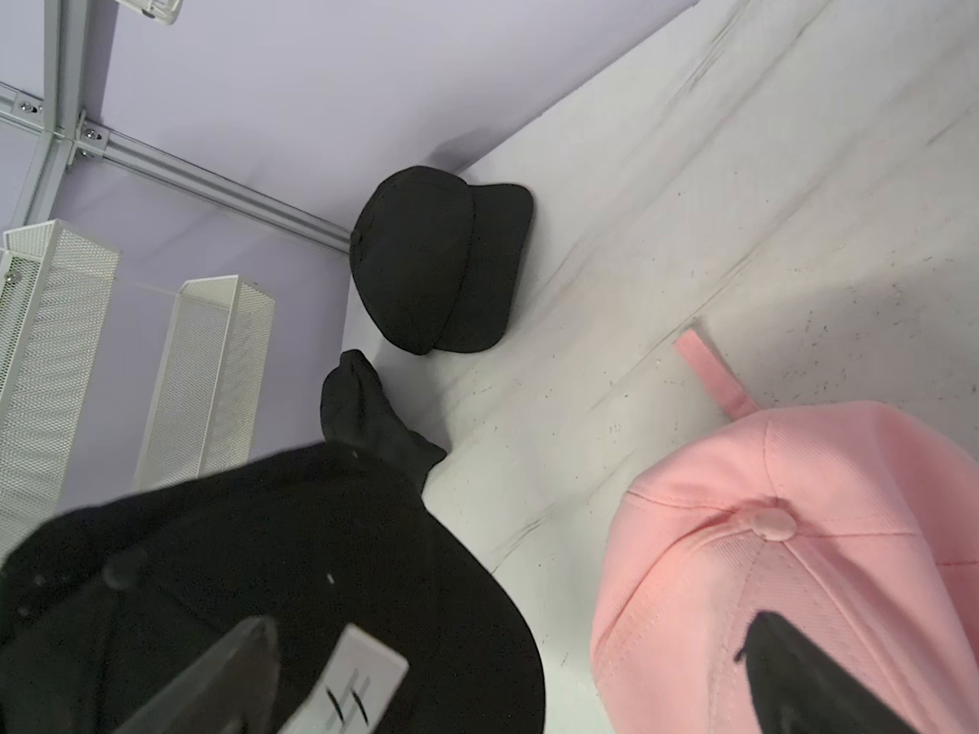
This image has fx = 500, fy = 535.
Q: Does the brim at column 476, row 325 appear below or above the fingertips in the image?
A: The brim at column 476, row 325 appears above the fingertips in the image.
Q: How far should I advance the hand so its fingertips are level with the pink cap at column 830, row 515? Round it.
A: Measured along the approach axis, the fingertips are short of the pink cap by 3 inches.
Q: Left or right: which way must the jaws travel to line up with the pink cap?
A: To center on the pink cap, the arm must translate right.
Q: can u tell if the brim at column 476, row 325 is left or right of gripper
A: Horizontally, the brim at column 476, row 325 is offset from the gripper to the left.
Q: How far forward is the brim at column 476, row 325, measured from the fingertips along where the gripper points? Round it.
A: The approach depth from the fingertips to the brim at column 476, row 325 is about 16 inches.
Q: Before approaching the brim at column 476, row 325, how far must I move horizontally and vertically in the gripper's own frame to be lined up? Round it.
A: To center the brim at column 476, row 325 on the tool axis, the gripper moves 1 inch to the left and 4 inches down.
